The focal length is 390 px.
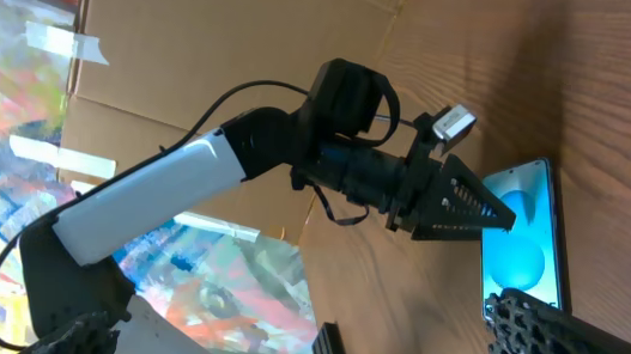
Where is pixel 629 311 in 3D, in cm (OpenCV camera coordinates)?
(20.8, 9.0, 27.0)

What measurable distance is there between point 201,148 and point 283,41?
511mm

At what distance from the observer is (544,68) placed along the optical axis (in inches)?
15.97

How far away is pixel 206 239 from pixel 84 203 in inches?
27.30

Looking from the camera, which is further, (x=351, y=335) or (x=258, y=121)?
(x=351, y=335)

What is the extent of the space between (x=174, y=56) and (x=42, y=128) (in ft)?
1.120

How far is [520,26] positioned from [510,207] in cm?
22.0

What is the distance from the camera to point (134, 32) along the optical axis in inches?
29.60

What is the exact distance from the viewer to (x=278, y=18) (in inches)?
30.63

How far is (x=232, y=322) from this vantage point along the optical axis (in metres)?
1.126

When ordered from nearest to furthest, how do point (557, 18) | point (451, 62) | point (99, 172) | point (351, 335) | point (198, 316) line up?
point (557, 18)
point (451, 62)
point (351, 335)
point (99, 172)
point (198, 316)

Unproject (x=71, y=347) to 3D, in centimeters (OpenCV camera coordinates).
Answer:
(-5.3, 3.7, 7.9)

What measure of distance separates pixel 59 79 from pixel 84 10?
15.7 centimetres

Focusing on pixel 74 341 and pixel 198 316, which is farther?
pixel 198 316

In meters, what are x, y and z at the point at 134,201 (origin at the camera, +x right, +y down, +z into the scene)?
(-0.166, 0.023, 0.344)

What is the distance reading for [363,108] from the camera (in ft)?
1.272

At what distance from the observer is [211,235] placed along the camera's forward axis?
39.50 inches

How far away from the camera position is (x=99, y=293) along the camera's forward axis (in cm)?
33.7

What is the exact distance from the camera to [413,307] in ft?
1.588

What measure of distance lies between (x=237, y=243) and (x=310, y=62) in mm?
502

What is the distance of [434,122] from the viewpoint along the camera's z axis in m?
0.390

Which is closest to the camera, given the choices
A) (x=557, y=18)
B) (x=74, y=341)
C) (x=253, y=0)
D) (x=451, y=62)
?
(x=74, y=341)

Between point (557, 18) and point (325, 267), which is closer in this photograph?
point (557, 18)
